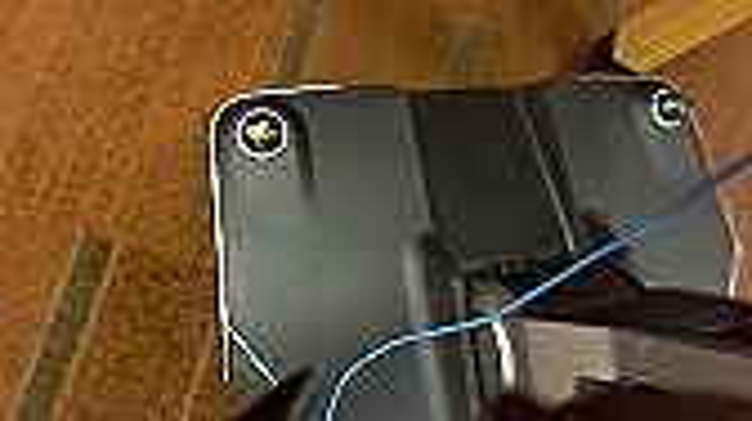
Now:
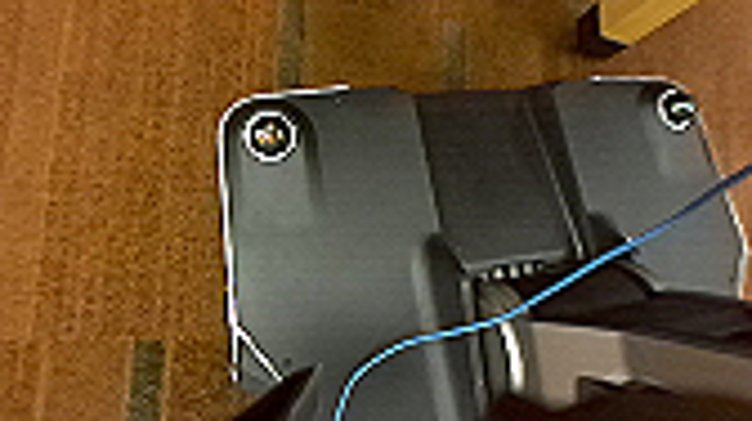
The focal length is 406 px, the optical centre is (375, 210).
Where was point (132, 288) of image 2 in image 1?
[96, 183]
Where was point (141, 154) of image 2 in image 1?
[140, 60]
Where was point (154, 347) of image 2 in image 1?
[103, 244]
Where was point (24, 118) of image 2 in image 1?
[40, 0]
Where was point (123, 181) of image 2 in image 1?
[116, 80]
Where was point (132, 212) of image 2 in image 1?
[116, 112]
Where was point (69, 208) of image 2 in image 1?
[58, 92]
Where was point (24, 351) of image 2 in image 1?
out of view
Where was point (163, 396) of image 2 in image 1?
[97, 294]
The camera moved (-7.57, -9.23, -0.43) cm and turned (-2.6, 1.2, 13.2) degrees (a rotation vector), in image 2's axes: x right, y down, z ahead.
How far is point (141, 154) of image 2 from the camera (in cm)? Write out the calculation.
Match in image 1: (140, 60)
Lens distortion: small
Without the rotation = (140, 60) rotated by (2.6, -1.2, -13.2) degrees = (94, 97)
Disparity in y = 97 - 154 = -57 px
Pixels from centre = 97 - 210 = -113 px
Depth = (focal length * move down - pixels from centre * move ahead) / disparity = (406 * (-9.23) - (-113) * (-0.43)) / (-57) = (-3747.38 - 48.59) / (-57) = -3795.97 / (-57) = 66.6 cm
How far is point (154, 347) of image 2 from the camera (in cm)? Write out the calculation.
Match in image 1: (103, 244)
Lens distortion: small
Without the rotation = (103, 244) rotated by (2.6, -1.2, -13.2) degrees = (105, 289)
Disparity in y = 289 - 347 = -58 px
Pixels from centre = 289 - 210 = 79 px
Depth = (focal length * move down - pixels from centre * move ahead) / disparity = (406 * (-9.23) - 79 * (-0.43)) / (-58) = (-3747.38 - (-33.97)) / (-58) = -3713.41 / (-58) = 64.0 cm
